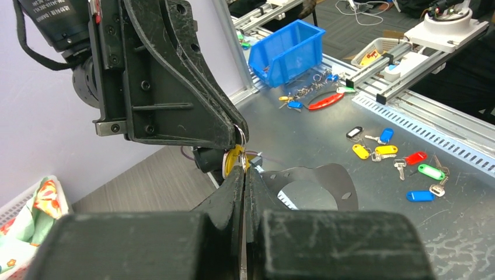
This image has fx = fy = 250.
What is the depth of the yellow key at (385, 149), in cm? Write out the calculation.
Actual size ≈ 5.0 cm
Endpoints: (375, 149), (397, 149)
Size in pixels = 397 − 375 = 22 px
Depth = focal length × actual size ÷ size in pixels = 250 × 5.0 ÷ 22 = 56.8 cm
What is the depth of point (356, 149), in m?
0.619
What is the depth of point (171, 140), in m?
0.162
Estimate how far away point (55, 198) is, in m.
0.660
